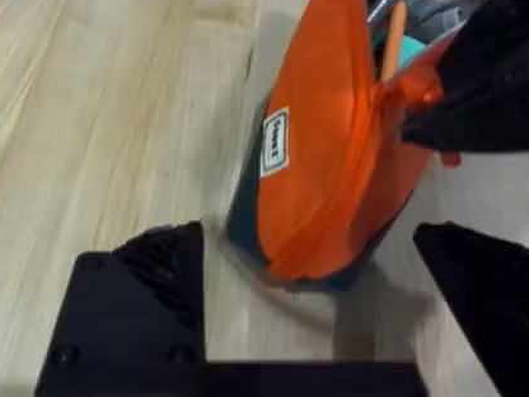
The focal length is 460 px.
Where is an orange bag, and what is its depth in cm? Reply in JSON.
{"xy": [321, 199], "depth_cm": 21.3}
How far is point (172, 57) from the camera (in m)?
0.323
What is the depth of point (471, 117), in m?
0.156
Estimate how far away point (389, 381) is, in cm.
9.1
